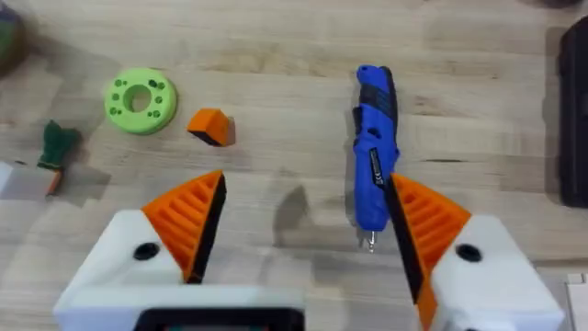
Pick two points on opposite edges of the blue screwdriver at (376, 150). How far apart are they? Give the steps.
Physical size ≈ 20.1 cm
Endpoints: (375, 66), (377, 232)
Size in the image = √((377 − 375)² + (232 − 66)²) = 166 px
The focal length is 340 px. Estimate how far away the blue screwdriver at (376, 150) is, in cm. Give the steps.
Depth = focal length × physical size ÷ size in the image = 340 × 20.1 ÷ 166 = 41.2 cm
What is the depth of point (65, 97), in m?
0.46
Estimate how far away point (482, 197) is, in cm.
42.0
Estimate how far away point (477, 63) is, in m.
0.45
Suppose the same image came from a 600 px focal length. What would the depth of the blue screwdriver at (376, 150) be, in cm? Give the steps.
Depth = focal length × physical size ÷ size in the image = 600 × 20.1 ÷ 166 = 72.7 cm
